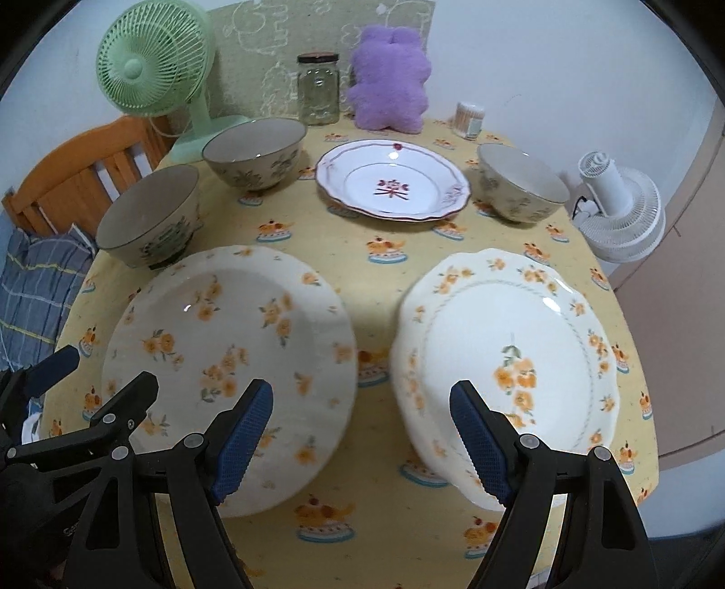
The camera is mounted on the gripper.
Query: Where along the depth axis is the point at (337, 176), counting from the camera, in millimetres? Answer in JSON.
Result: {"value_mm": 297}
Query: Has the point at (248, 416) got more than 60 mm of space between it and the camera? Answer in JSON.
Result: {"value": true}
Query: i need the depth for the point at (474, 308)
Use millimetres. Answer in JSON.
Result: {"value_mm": 220}
